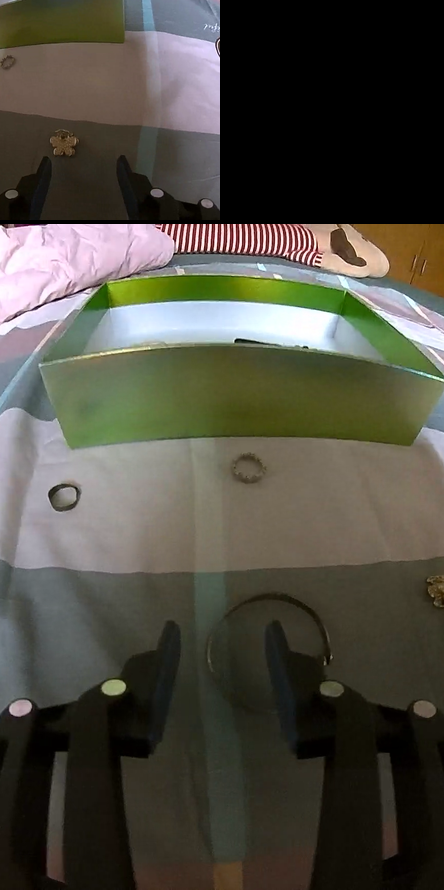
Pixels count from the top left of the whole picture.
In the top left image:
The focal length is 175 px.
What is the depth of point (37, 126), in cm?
16.0
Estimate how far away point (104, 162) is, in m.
0.135
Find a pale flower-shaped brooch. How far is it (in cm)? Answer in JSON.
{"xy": [64, 146], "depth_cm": 14.2}
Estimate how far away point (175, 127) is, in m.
0.137
